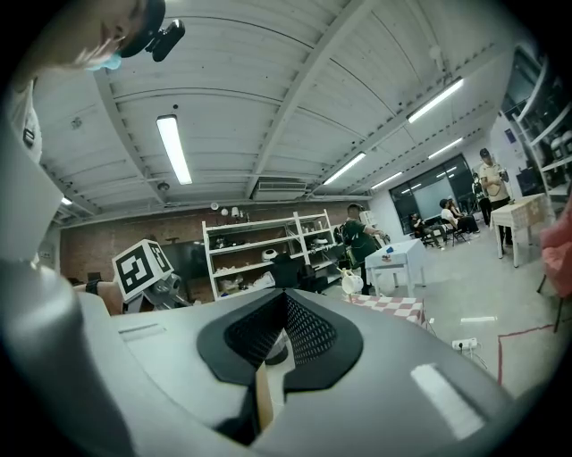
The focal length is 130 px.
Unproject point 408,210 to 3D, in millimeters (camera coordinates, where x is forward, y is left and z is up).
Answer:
(4506, -5140, 609)

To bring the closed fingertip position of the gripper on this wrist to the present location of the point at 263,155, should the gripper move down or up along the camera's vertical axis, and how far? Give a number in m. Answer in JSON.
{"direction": "up", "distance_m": 1.170}

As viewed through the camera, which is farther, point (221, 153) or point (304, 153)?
point (304, 153)

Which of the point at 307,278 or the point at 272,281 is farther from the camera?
the point at 272,281

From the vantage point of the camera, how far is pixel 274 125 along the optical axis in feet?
5.139

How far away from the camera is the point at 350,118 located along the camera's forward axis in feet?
5.672

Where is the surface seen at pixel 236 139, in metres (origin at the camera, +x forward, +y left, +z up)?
(1.775, 0.753, 1.286)

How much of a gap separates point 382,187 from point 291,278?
576.9cm

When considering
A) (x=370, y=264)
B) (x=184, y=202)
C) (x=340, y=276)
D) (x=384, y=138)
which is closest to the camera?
(x=370, y=264)

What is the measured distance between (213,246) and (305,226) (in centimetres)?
247.9

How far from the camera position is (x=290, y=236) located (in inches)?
140.50

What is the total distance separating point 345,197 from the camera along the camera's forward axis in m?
4.637

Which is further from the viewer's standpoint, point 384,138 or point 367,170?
point 367,170

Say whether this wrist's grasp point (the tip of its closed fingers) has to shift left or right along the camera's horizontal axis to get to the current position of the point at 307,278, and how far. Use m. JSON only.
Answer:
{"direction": "right", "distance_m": 0.369}

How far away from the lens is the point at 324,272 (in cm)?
348.0

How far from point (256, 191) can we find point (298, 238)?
1.517m

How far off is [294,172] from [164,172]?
2722 mm

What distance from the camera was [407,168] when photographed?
152.31 inches

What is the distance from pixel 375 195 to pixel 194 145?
21.980ft

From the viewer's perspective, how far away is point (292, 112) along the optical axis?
1.310 meters

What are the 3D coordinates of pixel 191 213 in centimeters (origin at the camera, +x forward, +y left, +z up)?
(277.8, 221.1, 25.6)

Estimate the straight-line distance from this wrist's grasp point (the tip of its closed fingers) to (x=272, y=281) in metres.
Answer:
2.678

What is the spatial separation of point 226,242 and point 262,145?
182.9cm

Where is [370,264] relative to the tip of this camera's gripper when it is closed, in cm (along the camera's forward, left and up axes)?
(155.3, -117.5, -50.3)

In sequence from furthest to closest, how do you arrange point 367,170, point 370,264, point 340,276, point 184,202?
1. point 367,170
2. point 340,276
3. point 184,202
4. point 370,264

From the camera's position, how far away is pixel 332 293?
268.0 centimetres

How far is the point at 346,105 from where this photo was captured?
148.8 cm
